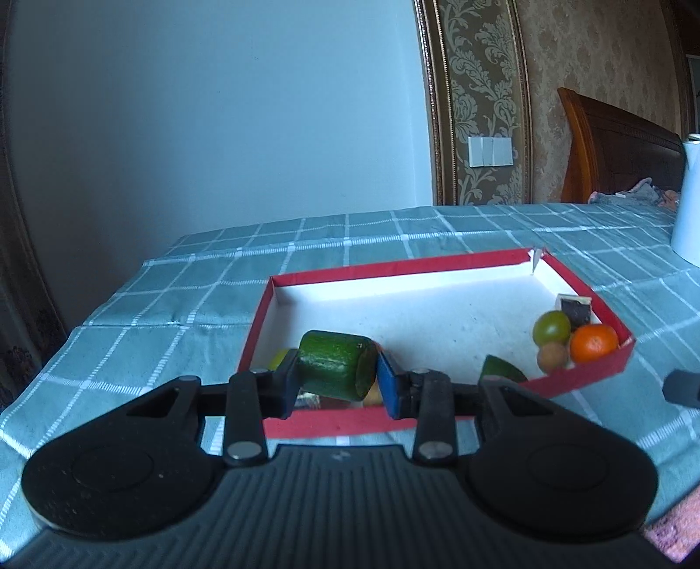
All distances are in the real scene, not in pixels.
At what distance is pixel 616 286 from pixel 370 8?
0.873 metres

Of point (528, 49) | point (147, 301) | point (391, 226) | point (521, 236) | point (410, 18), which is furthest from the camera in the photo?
point (528, 49)

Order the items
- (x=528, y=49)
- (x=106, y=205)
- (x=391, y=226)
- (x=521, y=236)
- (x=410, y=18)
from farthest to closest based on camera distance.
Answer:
(x=528, y=49) → (x=106, y=205) → (x=410, y=18) → (x=391, y=226) → (x=521, y=236)

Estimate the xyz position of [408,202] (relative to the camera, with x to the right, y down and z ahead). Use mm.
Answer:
(199, -221, 928)

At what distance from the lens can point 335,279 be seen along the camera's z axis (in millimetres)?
349

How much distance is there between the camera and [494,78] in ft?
2.494

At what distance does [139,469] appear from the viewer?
4.8 cm

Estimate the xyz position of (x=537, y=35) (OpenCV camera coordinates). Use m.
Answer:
(0.715, -0.880, 0.770)

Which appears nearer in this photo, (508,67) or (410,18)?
(410,18)

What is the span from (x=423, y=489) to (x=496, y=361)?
0.580ft

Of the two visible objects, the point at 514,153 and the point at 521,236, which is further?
the point at 514,153

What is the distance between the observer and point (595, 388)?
0.186 metres

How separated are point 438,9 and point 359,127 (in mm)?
435

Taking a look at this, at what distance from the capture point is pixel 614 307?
0.883 ft

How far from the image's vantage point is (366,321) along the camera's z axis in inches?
12.16

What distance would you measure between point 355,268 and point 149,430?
11.73 inches

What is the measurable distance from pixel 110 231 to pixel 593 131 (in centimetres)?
166.8

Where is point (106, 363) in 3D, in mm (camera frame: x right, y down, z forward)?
(-253, 93, 277)

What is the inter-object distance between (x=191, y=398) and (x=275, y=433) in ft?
0.427

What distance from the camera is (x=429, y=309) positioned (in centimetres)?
31.5

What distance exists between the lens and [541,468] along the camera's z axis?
0.047 m

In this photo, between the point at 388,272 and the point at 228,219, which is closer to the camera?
the point at 388,272

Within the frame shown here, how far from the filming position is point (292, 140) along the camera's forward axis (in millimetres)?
784
